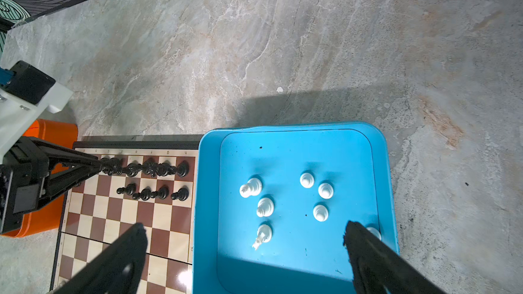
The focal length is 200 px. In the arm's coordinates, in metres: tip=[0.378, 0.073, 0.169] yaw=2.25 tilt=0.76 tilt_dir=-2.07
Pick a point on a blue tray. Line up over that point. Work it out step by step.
Blue tray: pixel (291, 144)
Going straight down, the gripper lands at: (287, 194)
Gap right in the picture ≈ 0.008 m
Gap up in the picture ≈ 0.056 m
Picture right, in the arm's axes = (cos(yaw), sin(yaw)) = (cos(2.25), sin(2.25)) = (-0.628, 0.778)
Picture up, in the arm's axes = (-sin(yaw), cos(yaw)) = (-0.778, -0.628)
Move = gap right × picture right + gap up × picture up = 0.008 × (-0.628, 0.778) + 0.056 × (-0.778, -0.628) = (-0.049, -0.029) m
Target = tip + move = (0.378, 0.073) + (-0.049, -0.029) = (0.329, 0.044) m
Distance to move = √((-0.049)² + (-0.029)²) = 0.057 m
Lined up already (within 0.02 m)? 0.057 ≥ 0.02, so no
